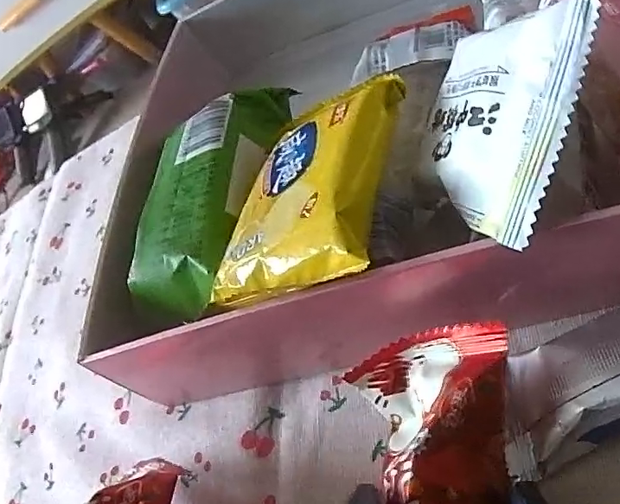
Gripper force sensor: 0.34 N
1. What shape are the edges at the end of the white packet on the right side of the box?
The sealed end has a zigzag, saw-toothed edge.
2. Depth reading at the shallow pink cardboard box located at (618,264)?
about 15.0 cm
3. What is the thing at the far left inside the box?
It's a green packet with a white barcode label on it.
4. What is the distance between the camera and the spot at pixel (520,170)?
about 14.2 cm
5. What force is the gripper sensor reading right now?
The gripper force sensor reads 0.34 N.
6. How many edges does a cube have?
A cube has 12 edges.
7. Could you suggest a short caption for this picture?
Wrapped snacks in and around a box
